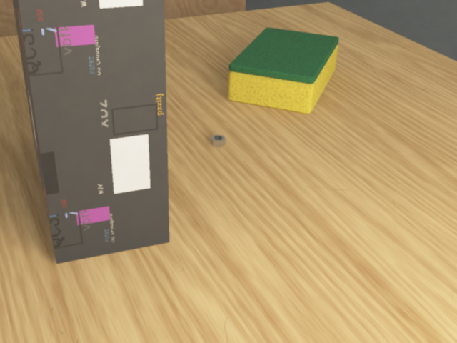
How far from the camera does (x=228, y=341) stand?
277mm

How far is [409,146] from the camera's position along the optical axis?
44.5 centimetres

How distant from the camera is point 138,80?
0.28 meters

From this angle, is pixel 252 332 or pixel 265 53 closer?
pixel 252 332

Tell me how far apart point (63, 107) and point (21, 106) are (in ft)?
0.74

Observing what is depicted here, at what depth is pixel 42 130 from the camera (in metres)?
0.28

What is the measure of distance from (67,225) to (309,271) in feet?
0.42

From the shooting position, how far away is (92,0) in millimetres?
258

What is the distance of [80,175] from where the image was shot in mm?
298

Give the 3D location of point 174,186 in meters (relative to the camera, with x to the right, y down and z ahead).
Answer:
(-0.034, 0.010, 0.388)

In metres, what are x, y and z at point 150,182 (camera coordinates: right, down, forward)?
(-0.040, 0.006, 0.314)

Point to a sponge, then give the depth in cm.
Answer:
(283,70), 48.0 cm

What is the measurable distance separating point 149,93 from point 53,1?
60mm

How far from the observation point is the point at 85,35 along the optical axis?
0.27 metres

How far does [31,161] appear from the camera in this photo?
411 millimetres

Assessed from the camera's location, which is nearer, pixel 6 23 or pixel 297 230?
pixel 297 230

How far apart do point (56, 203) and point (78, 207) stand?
0.43 inches
